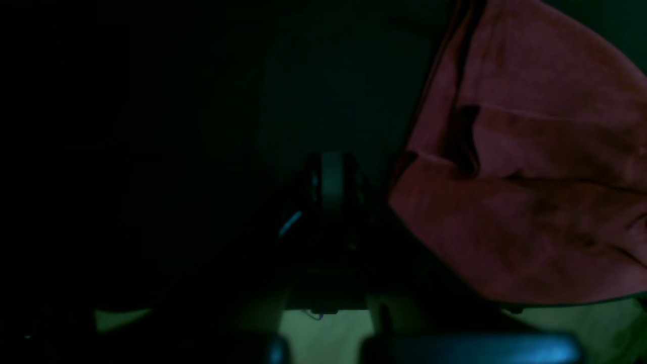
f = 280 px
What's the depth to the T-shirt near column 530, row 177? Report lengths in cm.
approx. 21.0 cm
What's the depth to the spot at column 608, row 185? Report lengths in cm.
approx. 23.9 cm
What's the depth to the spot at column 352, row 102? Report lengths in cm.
approx. 16.8 cm
